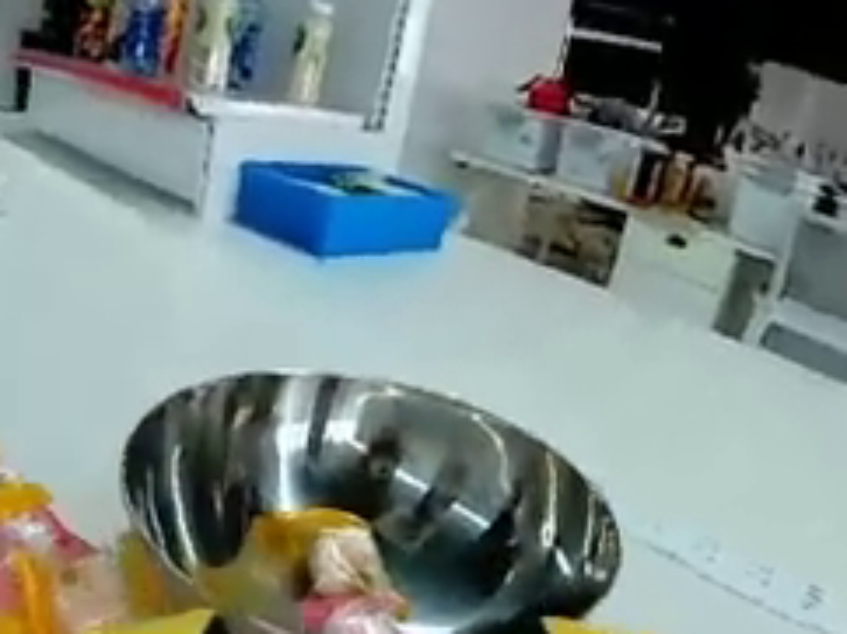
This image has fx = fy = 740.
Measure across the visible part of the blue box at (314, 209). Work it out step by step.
True size ≈ 32.1 cm
Edge pixels: (235, 204), (452, 219)
Size in the image = √((452 − 235)² + (219 − 204)²) = 218 px
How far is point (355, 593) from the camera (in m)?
0.317
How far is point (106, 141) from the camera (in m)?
1.180
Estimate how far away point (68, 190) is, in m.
1.004
